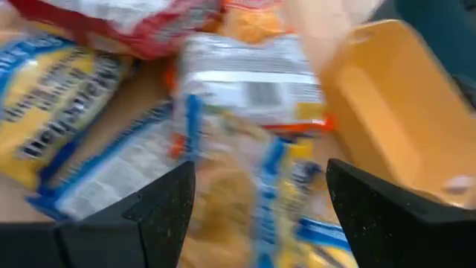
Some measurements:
Prompt: What is the separation between the fingertips and the packet at <62, 78>?
Response: about 14.7 centimeters

